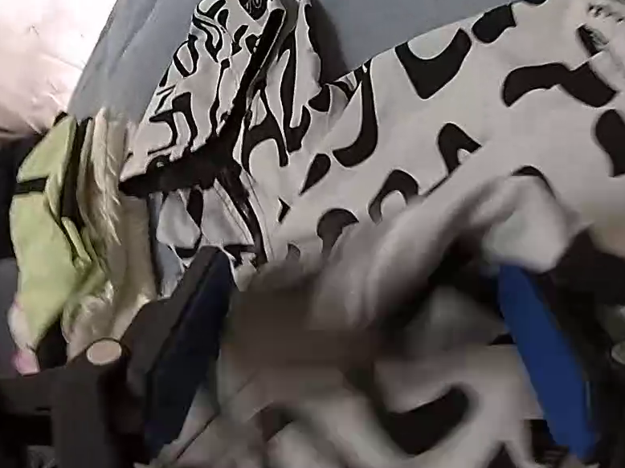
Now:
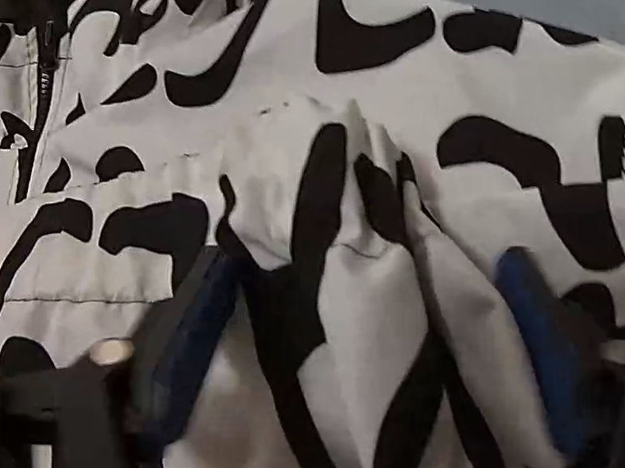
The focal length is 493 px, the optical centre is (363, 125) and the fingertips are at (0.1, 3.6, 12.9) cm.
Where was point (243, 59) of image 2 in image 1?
[376, 117]
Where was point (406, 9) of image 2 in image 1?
[448, 36]
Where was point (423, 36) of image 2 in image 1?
[466, 45]
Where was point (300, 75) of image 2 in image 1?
[414, 108]
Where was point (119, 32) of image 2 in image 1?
[282, 148]
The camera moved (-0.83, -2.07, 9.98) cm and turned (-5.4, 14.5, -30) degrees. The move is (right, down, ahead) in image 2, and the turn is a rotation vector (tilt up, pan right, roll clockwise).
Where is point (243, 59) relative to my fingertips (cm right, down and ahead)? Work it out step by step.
Same point in image 1: (376, 117)
Lens distortion: too large to triangulate
Depth by eye ≈ 18.8 cm
Right of the camera = (x - centre x) * depth / focal length = (243 - 363) * 18.8 / 493 = -4.6 cm
Down from the camera = (y - centre y) * depth / focal length = (59 - 125) * 18.8 / 493 = -2.5 cm
From the fingertips = (right, down, depth) - fingertips = (-4.6, -2.5, 18.8) - (0.1, 3.6, 12.9) = (-4.7, -6.1, 5.9) cm
Would closing now pinch that exact spot? no
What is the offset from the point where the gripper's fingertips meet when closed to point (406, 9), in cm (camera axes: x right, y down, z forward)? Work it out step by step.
Same point in image 1: (448, 36)
Lens distortion: too large to triangulate
Depth by eye ≈ 17.4 cm
Right of the camera = (x - centre x) * depth / focal length = (406 - 363) * 17.4 / 493 = 1.5 cm
Down from the camera = (y - centre y) * depth / focal length = (9 - 125) * 17.4 / 493 = -4.1 cm
From the fingertips = (right, down, depth) - fingertips = (1.5, -4.1, 17.4) - (0.1, 3.6, 12.9) = (1.4, -7.7, 4.5) cm
Would closing now pinch that exact spot? no
